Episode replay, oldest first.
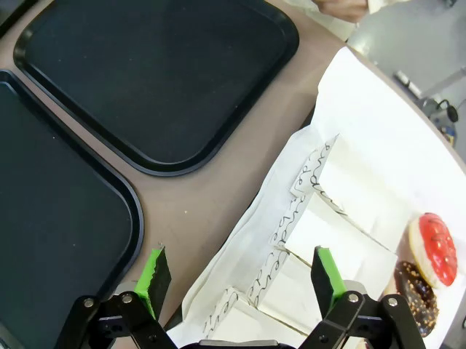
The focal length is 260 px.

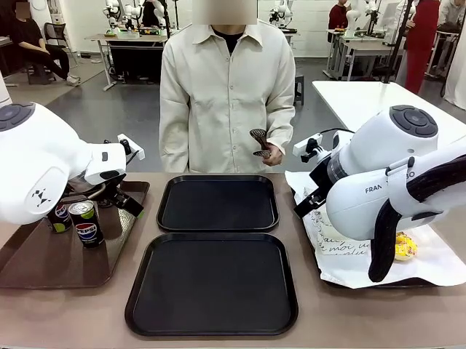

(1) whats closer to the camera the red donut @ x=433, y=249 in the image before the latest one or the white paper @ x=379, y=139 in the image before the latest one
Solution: the red donut
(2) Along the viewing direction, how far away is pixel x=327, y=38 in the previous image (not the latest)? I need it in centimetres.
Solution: 31.6 cm
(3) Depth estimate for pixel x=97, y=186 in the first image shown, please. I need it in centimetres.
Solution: 24.3 cm
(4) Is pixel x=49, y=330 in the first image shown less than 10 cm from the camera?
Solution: no
